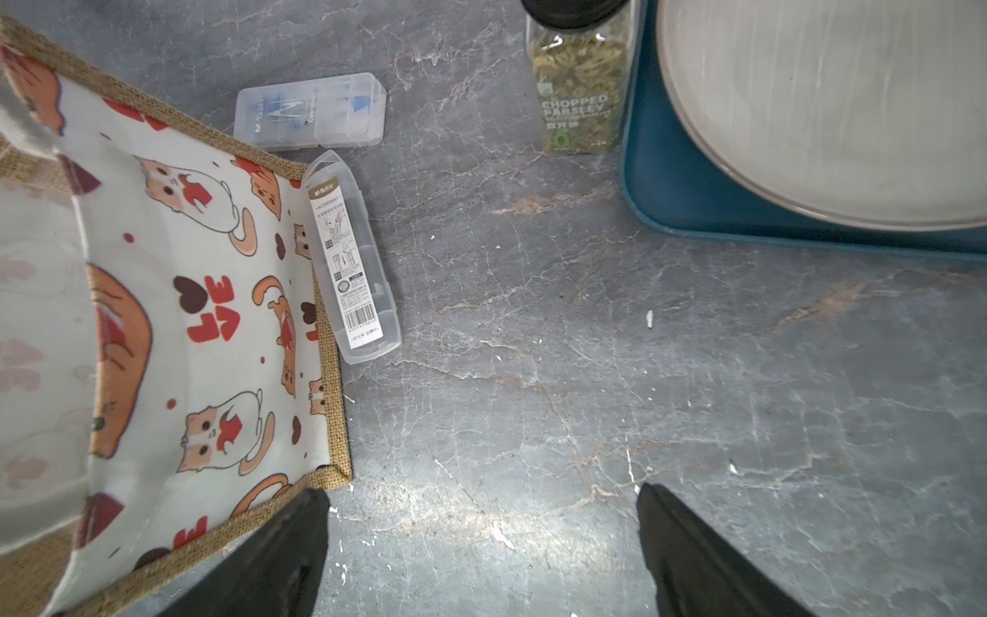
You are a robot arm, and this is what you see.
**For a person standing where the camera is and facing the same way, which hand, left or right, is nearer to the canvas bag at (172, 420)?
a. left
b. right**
a

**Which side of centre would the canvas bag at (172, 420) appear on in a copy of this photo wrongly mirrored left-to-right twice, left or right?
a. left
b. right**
a

